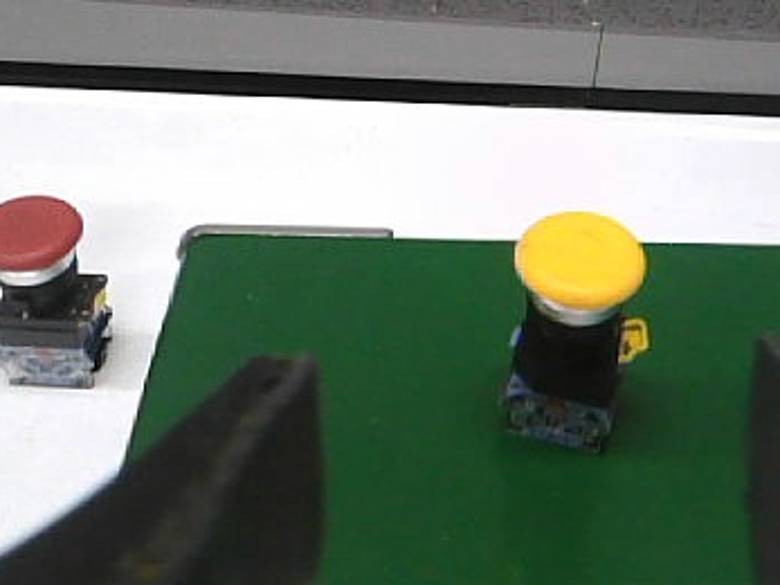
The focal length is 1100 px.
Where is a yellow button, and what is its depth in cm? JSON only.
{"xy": [581, 259], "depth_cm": 32.2}
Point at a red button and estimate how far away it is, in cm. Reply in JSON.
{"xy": [25, 232], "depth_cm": 40.6}
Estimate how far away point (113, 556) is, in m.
0.075
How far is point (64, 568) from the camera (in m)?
0.074
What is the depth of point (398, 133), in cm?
58.8
